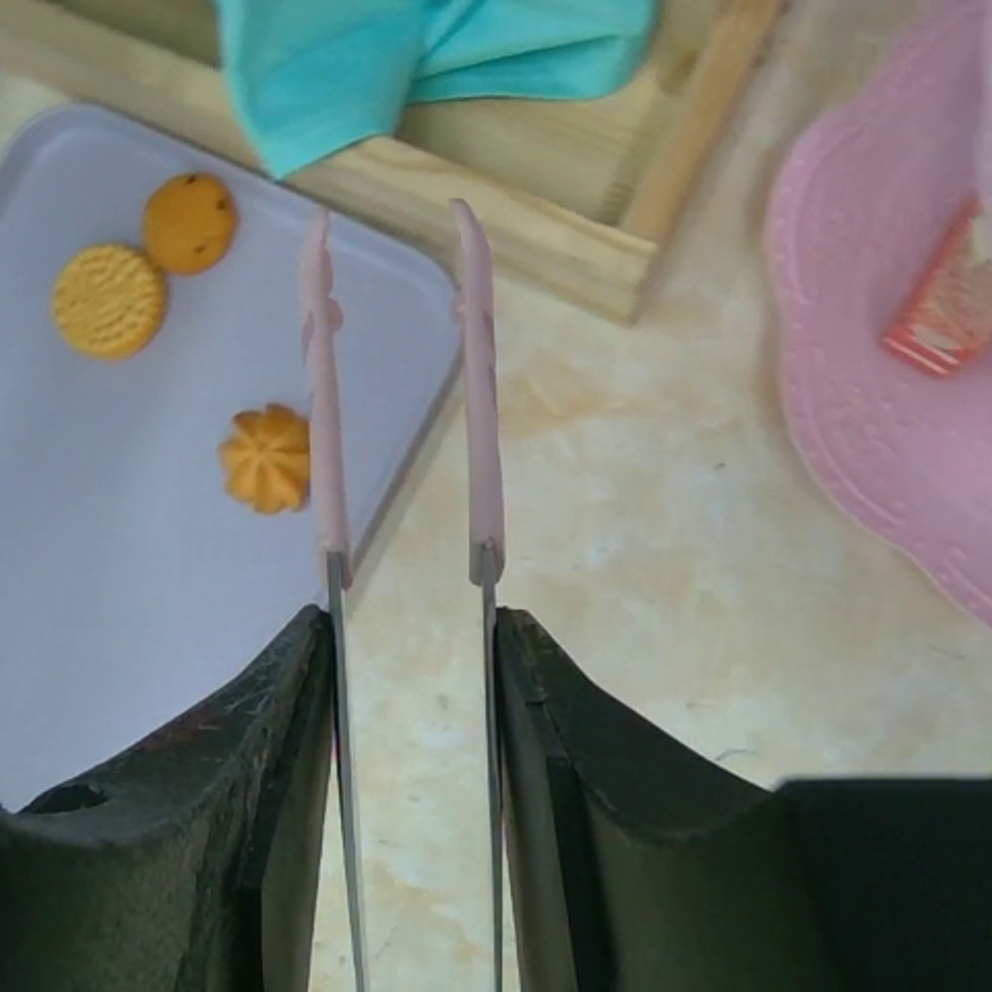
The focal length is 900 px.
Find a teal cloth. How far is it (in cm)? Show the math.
Pixel: (331, 63)
Opposite edges: (230, 88), (618, 88)
Size in pixels = 618 − 230 = 388 px
Real size ≈ 15.1 cm
Depth = focal length × real size ÷ size in pixels = 900 × 15.1 ÷ 388 = 35.0 cm
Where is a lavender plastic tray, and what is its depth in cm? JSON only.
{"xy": [34, 587], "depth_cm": 37.4}
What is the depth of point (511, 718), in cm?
11.4
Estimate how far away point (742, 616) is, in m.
0.335
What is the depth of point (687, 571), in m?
0.339
